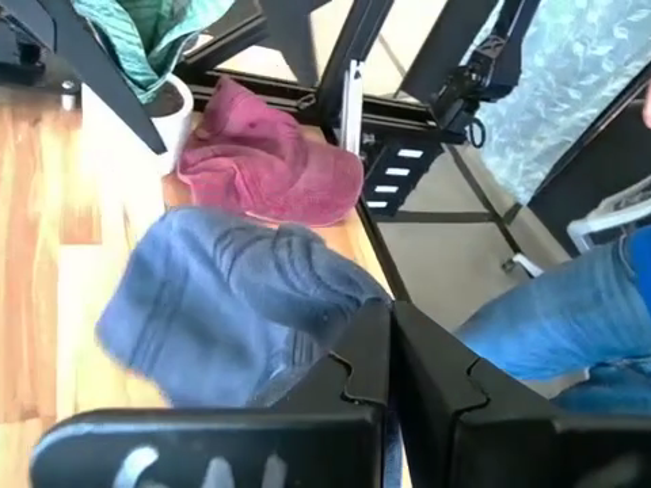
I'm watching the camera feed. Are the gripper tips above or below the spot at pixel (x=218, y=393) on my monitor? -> The gripper tips appear above the spot at pixel (x=218, y=393) in the picture.
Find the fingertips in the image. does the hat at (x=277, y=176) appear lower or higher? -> In the image, the hat at (x=277, y=176) appears higher than the fingertips.
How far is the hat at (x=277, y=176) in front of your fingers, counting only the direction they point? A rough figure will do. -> 15 inches in the pointing direction.
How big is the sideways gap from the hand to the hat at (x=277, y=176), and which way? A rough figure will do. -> 4 inches to the left, roughly.
